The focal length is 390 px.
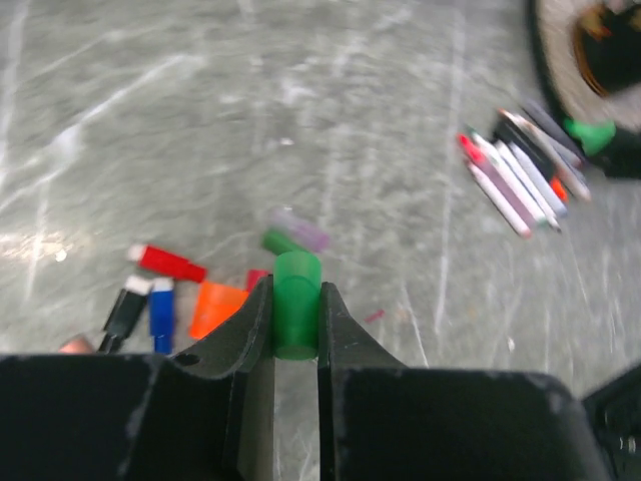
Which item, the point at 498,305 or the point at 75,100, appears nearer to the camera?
the point at 75,100

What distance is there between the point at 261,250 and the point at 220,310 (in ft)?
0.150

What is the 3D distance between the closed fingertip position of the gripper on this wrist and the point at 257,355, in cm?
6.9

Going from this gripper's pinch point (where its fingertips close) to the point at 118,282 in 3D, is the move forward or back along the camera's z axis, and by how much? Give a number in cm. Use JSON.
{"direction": "forward", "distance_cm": 5.2}

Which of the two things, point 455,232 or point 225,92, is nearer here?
point 225,92

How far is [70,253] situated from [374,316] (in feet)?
0.600

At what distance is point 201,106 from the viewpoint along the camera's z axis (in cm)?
23.2

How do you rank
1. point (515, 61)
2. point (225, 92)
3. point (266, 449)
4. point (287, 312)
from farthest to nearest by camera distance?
point (515, 61)
point (225, 92)
point (287, 312)
point (266, 449)

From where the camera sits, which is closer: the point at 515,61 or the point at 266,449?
the point at 266,449

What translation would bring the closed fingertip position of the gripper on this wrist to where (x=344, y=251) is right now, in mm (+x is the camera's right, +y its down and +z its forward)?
(23, -12, 114)

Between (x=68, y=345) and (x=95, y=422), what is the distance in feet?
0.623

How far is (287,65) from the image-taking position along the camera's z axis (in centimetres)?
26.2

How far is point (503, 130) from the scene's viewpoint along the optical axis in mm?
336

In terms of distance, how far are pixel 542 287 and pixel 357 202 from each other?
20.1 cm

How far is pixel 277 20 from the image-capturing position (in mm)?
263

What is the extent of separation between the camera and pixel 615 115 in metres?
0.426

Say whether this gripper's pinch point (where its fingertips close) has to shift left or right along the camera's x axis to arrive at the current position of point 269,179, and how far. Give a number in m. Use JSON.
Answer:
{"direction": "left", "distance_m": 0.025}

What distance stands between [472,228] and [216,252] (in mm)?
206

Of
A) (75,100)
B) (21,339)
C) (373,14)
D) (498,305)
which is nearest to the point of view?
(21,339)

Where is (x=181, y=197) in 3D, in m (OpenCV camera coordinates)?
(-0.077, -0.025, 0.221)

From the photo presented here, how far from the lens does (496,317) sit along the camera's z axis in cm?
31.8

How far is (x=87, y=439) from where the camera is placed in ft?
0.100

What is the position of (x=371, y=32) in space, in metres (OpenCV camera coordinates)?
(0.040, -0.161, 0.298)

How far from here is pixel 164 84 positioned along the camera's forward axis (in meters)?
0.224

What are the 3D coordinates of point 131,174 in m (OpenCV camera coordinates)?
(-0.101, -0.037, 0.211)

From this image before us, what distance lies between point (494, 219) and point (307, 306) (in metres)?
0.262

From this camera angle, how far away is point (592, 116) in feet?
1.328
